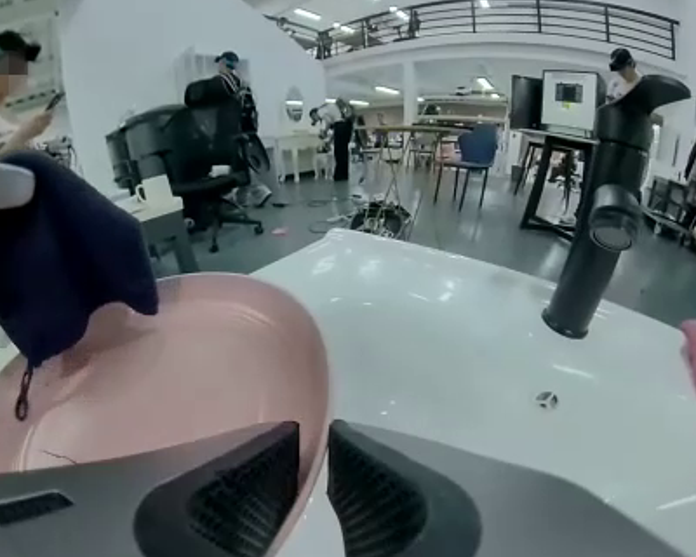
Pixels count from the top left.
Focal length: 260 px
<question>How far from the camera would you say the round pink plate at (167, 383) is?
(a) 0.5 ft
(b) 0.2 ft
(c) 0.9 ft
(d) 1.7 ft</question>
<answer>a</answer>
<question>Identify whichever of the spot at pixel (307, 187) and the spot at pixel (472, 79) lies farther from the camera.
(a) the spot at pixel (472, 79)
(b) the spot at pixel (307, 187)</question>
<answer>a</answer>
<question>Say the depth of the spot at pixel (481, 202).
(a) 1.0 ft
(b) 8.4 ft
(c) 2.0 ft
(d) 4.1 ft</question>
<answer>b</answer>
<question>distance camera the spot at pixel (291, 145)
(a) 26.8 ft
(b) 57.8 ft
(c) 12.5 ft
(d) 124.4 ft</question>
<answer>c</answer>
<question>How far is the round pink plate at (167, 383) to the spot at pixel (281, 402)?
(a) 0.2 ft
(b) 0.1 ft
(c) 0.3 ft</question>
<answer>c</answer>
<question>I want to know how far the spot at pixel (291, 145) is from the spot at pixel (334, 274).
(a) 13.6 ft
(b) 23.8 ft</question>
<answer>a</answer>
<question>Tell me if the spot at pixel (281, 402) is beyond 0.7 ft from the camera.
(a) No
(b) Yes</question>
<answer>a</answer>
